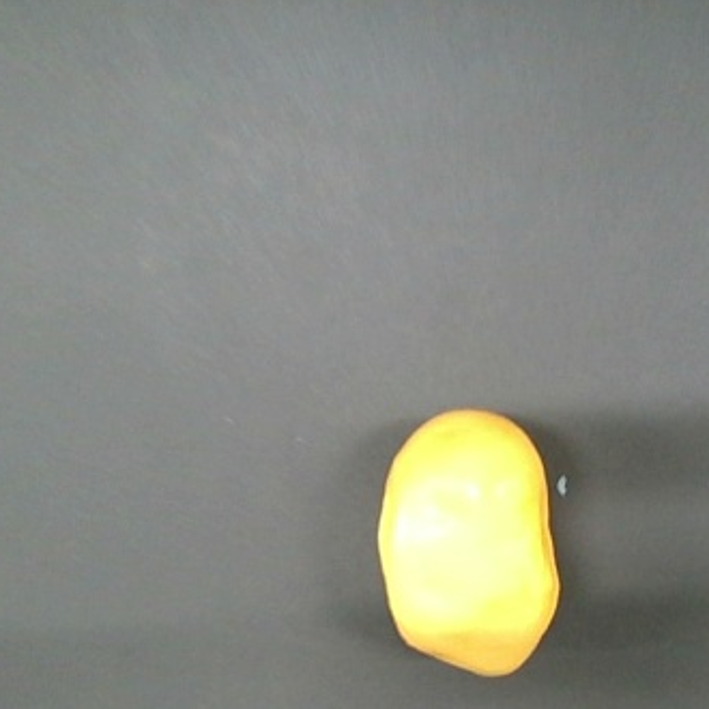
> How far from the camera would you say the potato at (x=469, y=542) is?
26.7 centimetres
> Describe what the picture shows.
A rounded, lumpy yellow object resembling a potato lies on a plain grey surface, with a tiny pale speck beside it.
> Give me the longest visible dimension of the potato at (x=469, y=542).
9.0 centimetres
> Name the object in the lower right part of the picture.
A yellow, potato-like lump
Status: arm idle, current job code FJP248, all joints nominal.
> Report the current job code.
The current job code is FJP248.
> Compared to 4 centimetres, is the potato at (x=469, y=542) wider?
Yes
